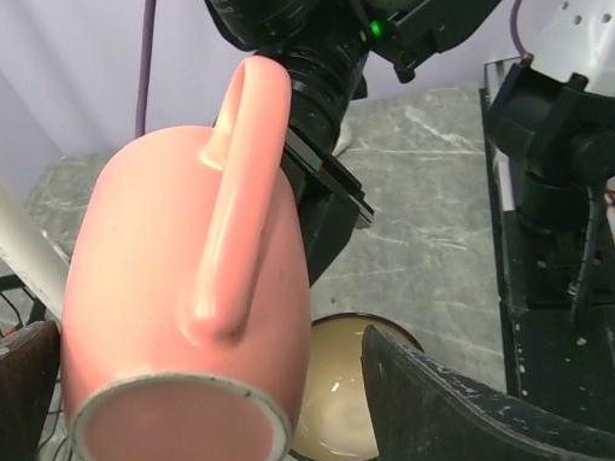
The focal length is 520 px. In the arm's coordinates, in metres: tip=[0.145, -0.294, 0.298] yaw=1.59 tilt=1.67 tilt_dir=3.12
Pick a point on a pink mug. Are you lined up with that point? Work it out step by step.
Pink mug: pixel (188, 290)
Spot straight below the gripper: (210, 337)
Offset right in the picture: about 0.004 m
Offset up in the picture: about -0.003 m
Picture right, in the arm's axes = (cos(yaw), sin(yaw)) = (cos(1.59), sin(1.59)) = (-0.019, 1.000)
Picture up, in the arm's axes = (-sin(yaw), cos(yaw)) = (-1.000, -0.019)
Move = offset right * picture right + offset up * picture up = 0.004 * (-0.019, 1.000) + (-0.003) * (-1.000, -0.019) = (0.003, 0.004) m
Goal = tip + move = (0.145, -0.294) + (0.003, 0.004) = (0.148, -0.290) m
Distance to move = sqrt(0.003^2 + 0.004^2) = 0.005 m
Lined up (within 0.02 m)? 0.005 < 0.02, so yes
